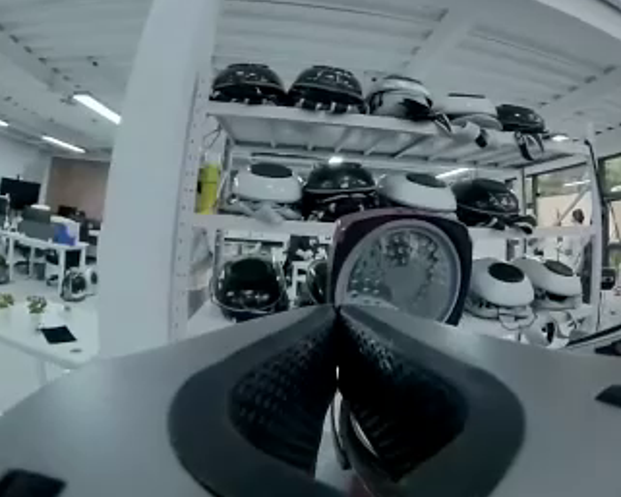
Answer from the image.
Question: From where the camera sits, does the lid near (x=401, y=263) lie nearer than the surface at (x=397, y=26)? True or false?
Answer: true

Question: At what distance from the camera does the surface at (x=567, y=333) appear? A rough figure will do. Say it as you would aloud.
Answer: one thousand one hundred thirty-two millimetres

Question: Which one is more in the foreground, the surface at (x=206, y=45) or the surface at (x=62, y=134)?
Answer: the surface at (x=206, y=45)

Question: Do you think the surface at (x=132, y=217) or the surface at (x=515, y=136) is closer to the camera?
Answer: the surface at (x=132, y=217)

Question: Find the depth of the surface at (x=182, y=149). A rough figure will do. Say it as you would aloud.
Answer: nine hundred eighty-six millimetres

Question: How far from the lid near (x=401, y=263) is the surface at (x=397, y=26)? A rough figure will do. Say it as you would aloud.
Answer: two thousand sixty-eight millimetres

